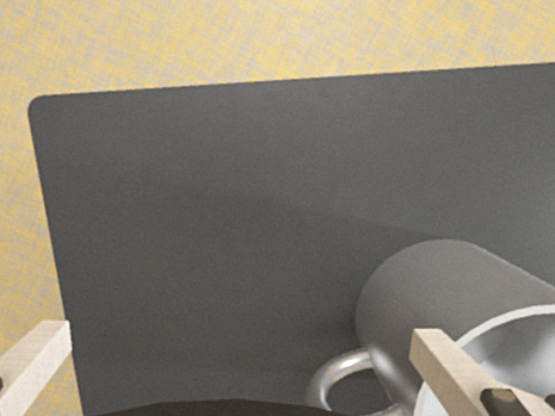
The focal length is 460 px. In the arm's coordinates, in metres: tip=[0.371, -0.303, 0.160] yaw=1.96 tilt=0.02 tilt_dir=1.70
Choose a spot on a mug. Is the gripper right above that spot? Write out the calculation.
Mug: at (463, 310)
Spot straight below the gripper: (236, 246)
Offset right in the picture ≈ 0.082 m
Offset up in the picture ≈ -0.002 m
Picture right, in the arm's axes = (cos(yaw), sin(yaw)) = (cos(1.96), sin(1.96)) = (-0.379, 0.925)
Picture up, in the arm's axes = (-sin(yaw), cos(yaw)) = (-0.925, -0.379)
Move = offset right × picture right + offset up × picture up = 0.082 × (-0.379, 0.925) + (-0.002) × (-0.925, -0.379) = (-0.029, 0.077) m
Goal = tip + move = (0.371, -0.303) + (-0.029, 0.077) = (0.342, -0.226) m
Distance to move = √((-0.029)² + 0.077²) = 0.082 m
Lined up (within 0.02 m)? 0.082 ≥ 0.02, so no
